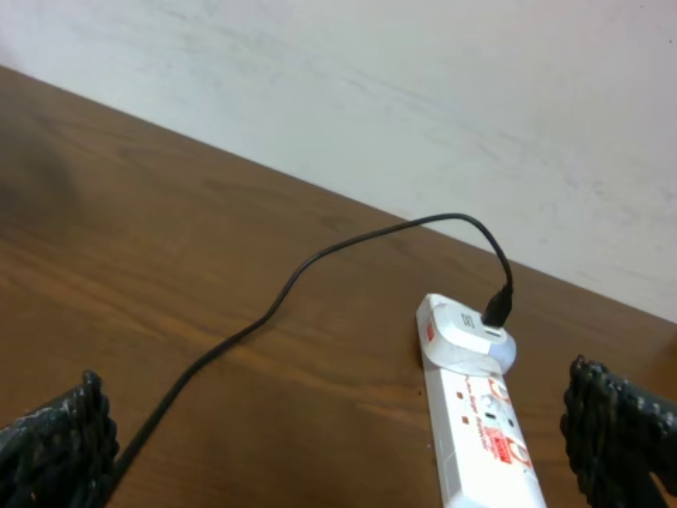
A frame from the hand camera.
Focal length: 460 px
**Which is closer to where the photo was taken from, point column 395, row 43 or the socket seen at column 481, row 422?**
the socket seen at column 481, row 422

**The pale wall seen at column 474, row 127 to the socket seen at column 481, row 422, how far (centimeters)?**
37.3cm

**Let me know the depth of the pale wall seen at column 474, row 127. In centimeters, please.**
56.4cm

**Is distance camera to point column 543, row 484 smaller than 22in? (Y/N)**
Y

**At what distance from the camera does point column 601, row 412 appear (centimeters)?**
8.4cm

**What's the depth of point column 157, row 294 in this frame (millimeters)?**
343mm

